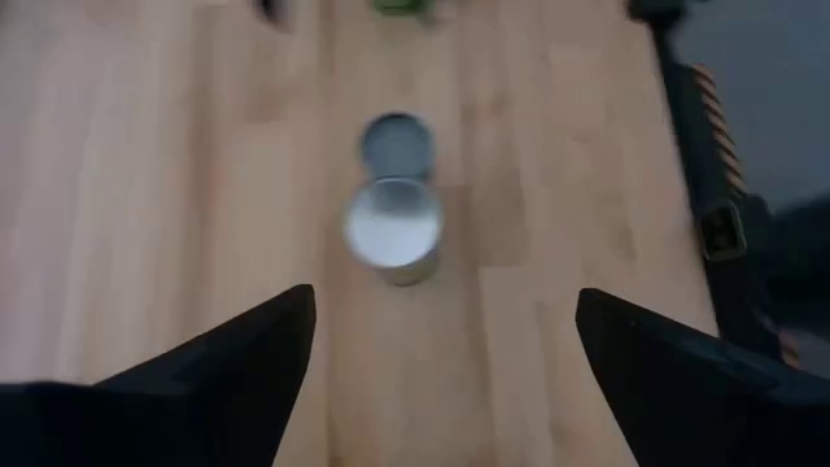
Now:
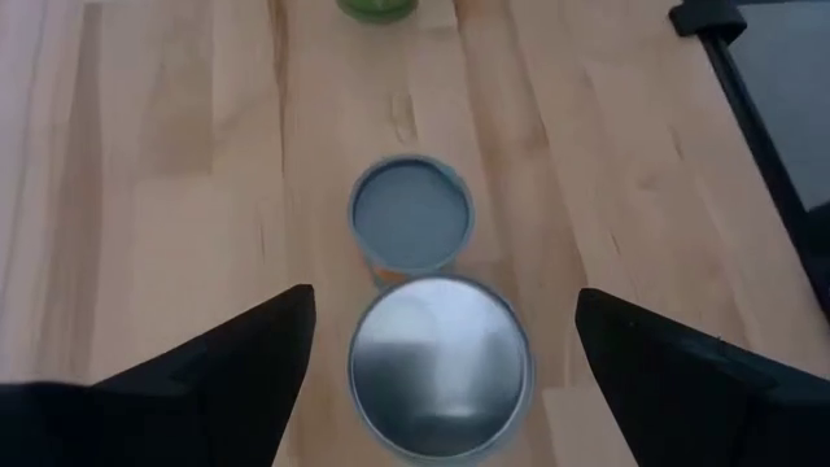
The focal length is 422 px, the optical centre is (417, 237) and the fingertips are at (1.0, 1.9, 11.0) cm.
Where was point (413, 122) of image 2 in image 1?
[413, 88]
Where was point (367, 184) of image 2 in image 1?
[372, 130]
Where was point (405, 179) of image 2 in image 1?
[395, 127]
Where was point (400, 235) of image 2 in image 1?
[388, 161]
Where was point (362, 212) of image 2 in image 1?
[369, 147]
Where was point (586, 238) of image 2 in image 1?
[527, 175]
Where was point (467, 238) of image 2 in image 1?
[428, 159]
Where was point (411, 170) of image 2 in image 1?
[399, 121]
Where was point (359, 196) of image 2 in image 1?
[367, 137]
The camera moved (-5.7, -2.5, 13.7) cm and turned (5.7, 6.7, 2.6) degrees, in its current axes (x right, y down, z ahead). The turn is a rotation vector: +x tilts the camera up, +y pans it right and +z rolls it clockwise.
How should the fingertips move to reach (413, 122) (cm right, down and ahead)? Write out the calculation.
In image 1: (413, 88)
Lens distortion: small
With the camera's turn undone = (413, 88) rotated by (-5.7, -6.7, -2.6) degrees = (358, 134)
Disparity in x = 358 - 413 = -55 px
Pixels from centre = 358 - 417 = -59 px
Depth = (focal length · move right - pixels from centre · move ahead) / disparity = (422 · (-5.7) - (-59) · 13.7) / (-55) = (-2405.4 - (-808.3)) / (-55) = -1597.1 / (-55) = 29.0 cm
Right of the camera = (x - centre x) · depth / focal length = (413 - 417) · 29.0 / 422 = -0.3 cm
Down from the camera = (y - centre y) · depth / focal length = (122 - 237) · 29.0 / 422 = -7.9 cm
From the fingertips = (right, down, depth) - fingertips = (-0.3, -7.9, 29.0) - (1.0, 1.9, 11.0) = (-1.3, -9.8, 18.0) cm
Between the fingers? no
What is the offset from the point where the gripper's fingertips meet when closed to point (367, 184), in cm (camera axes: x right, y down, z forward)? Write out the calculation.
In image 1: (372, 130)
Lens distortion: small
With the camera's turn undone = (372, 130) rotated by (-5.7, -6.7, -2.6) degrees = (319, 175)
Disparity in x = 319 - 367 = -48 px
Pixels from centre = 319 - 417 = -98 px
Depth = (focal length · move right - pixels from centre · move ahead) / disparity = (422 · (-5.7) - (-98) · 13.7) / (-48) = (-2405.4 - (-1342.6)) / (-48) = -1062.8 / (-48) = 22.1 cm
Right of the camera = (x - centre x) · depth / focal length = (367 - 417) · 22.1 / 422 = -2.6 cm
Down from the camera = (y - centre y) · depth / focal length = (184 - 237) · 22.1 / 422 = -2.8 cm
From the fingertips = (right, down, depth) - fingertips = (-2.6, -2.8, 22.1) - (1.0, 1.9, 11.0) = (-3.6, -4.7, 11.1) cm
Between the fingers? no
